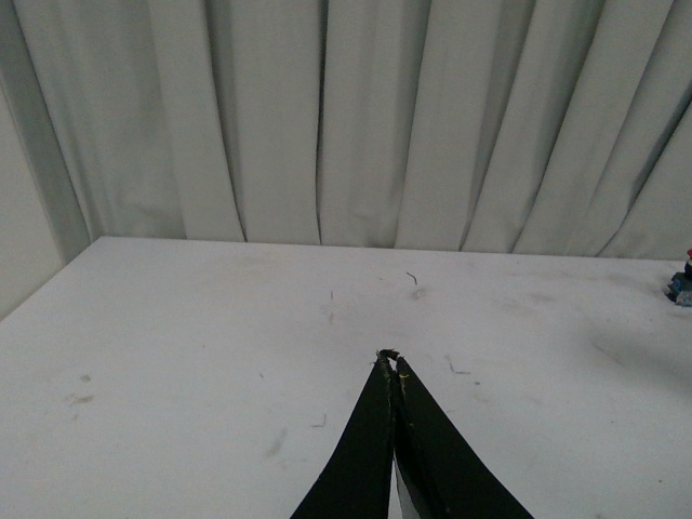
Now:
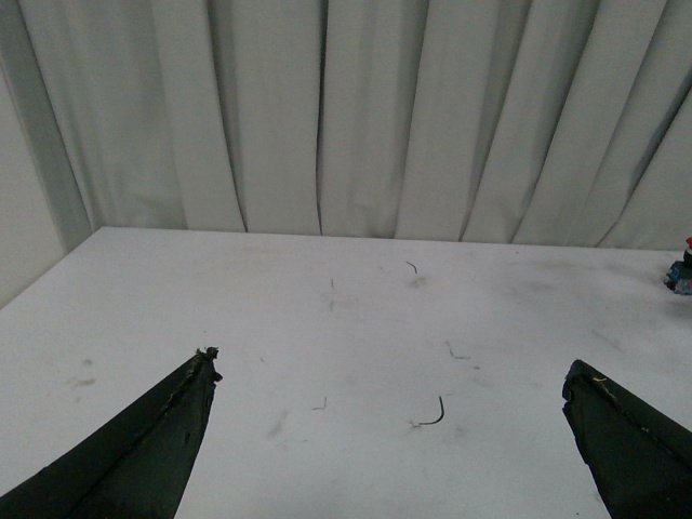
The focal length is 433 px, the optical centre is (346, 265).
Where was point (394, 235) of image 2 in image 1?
[393, 245]
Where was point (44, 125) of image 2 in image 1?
[42, 136]
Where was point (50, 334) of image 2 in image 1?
[48, 349]
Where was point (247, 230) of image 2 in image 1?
[246, 240]
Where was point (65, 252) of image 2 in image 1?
[63, 263]
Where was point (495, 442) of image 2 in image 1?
[495, 462]
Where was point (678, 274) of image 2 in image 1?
[679, 285]
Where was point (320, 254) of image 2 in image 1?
[320, 265]
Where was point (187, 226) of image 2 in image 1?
[186, 236]
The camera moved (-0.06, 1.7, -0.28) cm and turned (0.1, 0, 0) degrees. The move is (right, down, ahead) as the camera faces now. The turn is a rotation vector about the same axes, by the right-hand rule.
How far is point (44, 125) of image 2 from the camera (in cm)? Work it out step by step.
Same point in image 1: (42, 136)
Lens distortion: small
With the camera's turn undone = (42, 136) rotated by (-0.1, 0, 0) degrees = (42, 137)
Disparity in y = 137 − 125 = 12 px
Pixels from centre = 137 − 265 = -128 px
Depth = (focal length × move down − pixels from centre × move ahead) / disparity = (433 × 1.7 − (-128) × (-0.28)) / 12 = (736.1 − 35.84) / 12 = 700.26 / 12 = 58.4 cm
